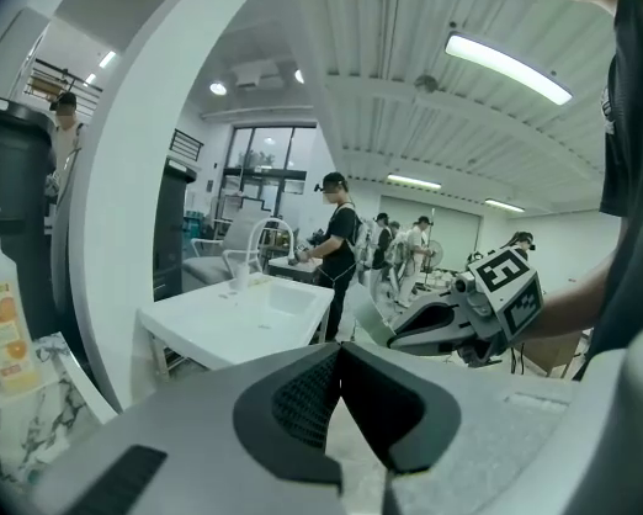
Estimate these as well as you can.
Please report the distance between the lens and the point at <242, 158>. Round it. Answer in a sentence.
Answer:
That's 5.8 m.
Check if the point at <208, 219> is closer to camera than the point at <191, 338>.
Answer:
no
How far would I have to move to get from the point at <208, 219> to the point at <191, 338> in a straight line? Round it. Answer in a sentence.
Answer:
I get 6.5 m.
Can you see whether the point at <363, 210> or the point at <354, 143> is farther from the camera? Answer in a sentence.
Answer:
The point at <363, 210>, it's more distant.
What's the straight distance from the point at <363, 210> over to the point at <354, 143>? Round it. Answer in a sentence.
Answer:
The distance is about 2.5 m.
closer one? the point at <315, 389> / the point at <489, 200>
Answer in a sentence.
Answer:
The point at <315, 389> is nearer.
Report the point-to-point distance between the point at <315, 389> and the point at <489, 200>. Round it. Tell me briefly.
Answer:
~5.9 m
